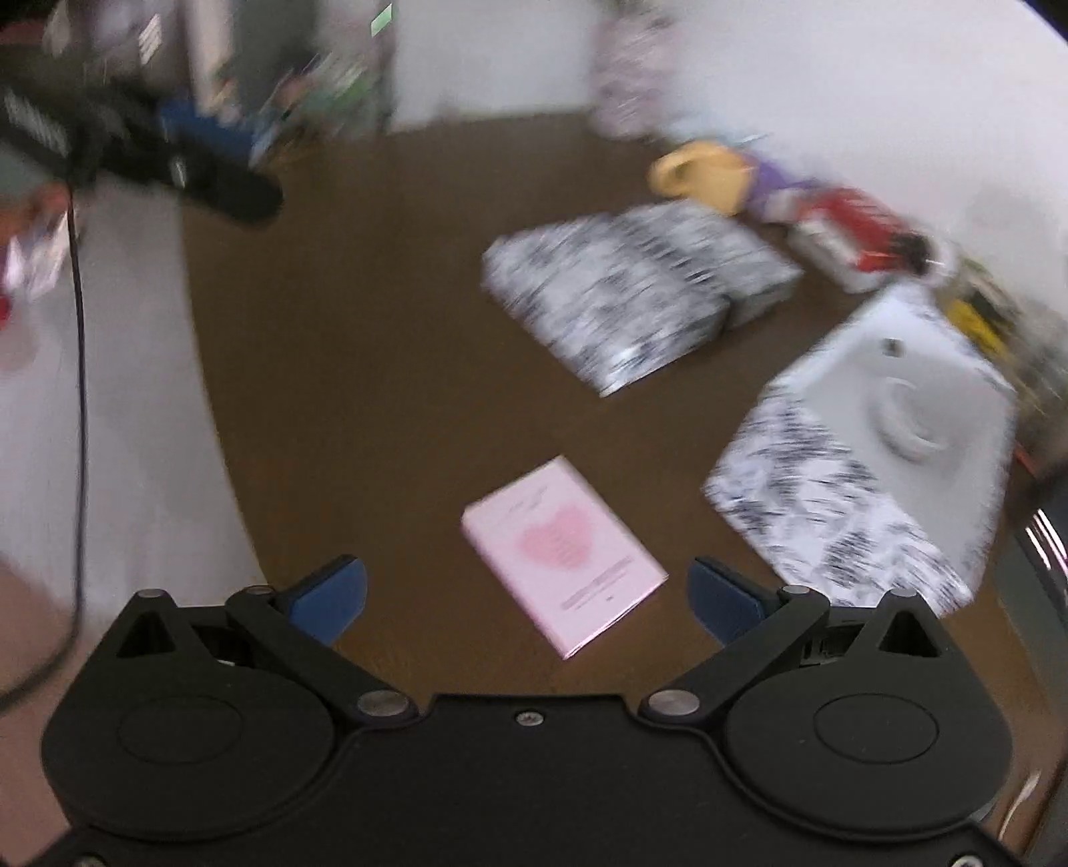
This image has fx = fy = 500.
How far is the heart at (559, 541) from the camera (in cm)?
25.9
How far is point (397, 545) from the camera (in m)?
0.259
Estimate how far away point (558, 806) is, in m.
0.040
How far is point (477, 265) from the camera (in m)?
0.427
